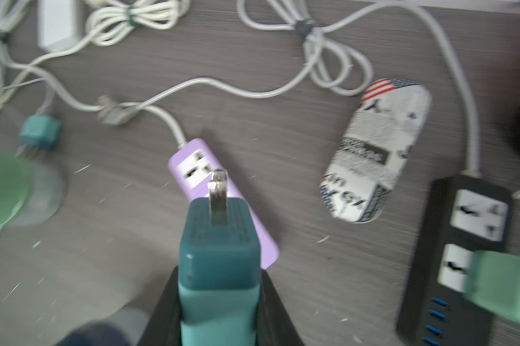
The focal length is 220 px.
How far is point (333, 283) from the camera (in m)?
0.23
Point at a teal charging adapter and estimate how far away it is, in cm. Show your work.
Pixel: (219, 267)
Edges: (179, 260), (260, 260)
Apparent size = 260 - 179 = 81 px
Actual size ≈ 2.4 cm
Distance from the camera = focal length × actual size / apparent size = 220 × 2.4 / 81 = 6.5 cm
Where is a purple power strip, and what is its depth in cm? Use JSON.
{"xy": [192, 163], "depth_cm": 26.9}
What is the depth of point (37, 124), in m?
0.34
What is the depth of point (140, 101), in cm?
34.9
